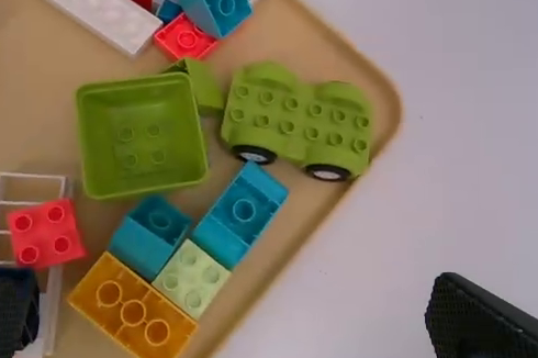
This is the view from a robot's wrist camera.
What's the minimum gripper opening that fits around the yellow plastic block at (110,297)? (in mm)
32 millimetres
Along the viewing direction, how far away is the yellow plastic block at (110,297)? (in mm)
227 millimetres
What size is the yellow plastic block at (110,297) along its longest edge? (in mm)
64 millimetres
